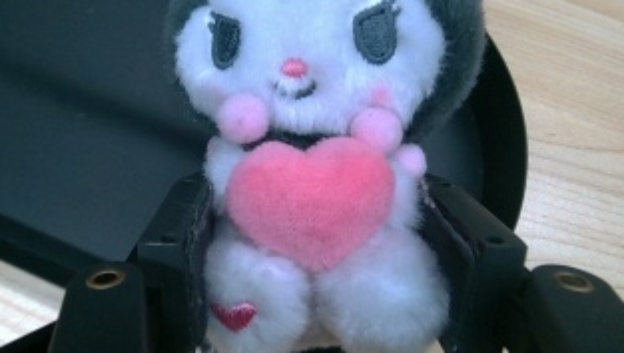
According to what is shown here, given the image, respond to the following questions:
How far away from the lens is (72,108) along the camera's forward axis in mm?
171

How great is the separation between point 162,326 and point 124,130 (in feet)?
0.38

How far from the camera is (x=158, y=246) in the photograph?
0.07 m

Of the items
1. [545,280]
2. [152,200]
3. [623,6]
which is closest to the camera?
[545,280]

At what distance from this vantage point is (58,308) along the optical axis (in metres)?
0.15

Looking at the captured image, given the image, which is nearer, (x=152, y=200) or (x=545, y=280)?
(x=545, y=280)

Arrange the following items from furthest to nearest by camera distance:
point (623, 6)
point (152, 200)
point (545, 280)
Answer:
point (623, 6) > point (152, 200) > point (545, 280)

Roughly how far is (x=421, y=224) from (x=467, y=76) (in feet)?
0.10

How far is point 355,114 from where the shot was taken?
0.09 m

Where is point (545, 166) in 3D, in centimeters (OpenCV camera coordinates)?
(9.4, -0.4, 18.4)

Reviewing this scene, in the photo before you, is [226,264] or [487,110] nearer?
[226,264]

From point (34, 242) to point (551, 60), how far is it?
22.5 centimetres

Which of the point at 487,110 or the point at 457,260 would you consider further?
the point at 487,110

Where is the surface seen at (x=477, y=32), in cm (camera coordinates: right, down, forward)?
(3.1, -2.7, 8.6)

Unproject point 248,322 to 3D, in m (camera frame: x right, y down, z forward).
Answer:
(-0.013, 0.028, 0.083)

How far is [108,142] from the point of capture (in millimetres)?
169

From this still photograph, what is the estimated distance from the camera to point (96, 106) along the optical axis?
0.17 m

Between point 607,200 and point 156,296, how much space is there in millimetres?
182

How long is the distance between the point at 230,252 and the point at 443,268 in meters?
0.04

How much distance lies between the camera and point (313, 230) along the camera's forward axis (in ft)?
0.26

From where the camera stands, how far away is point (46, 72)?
0.569 feet

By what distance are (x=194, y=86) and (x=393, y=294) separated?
0.06 metres

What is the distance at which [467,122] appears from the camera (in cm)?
18.3
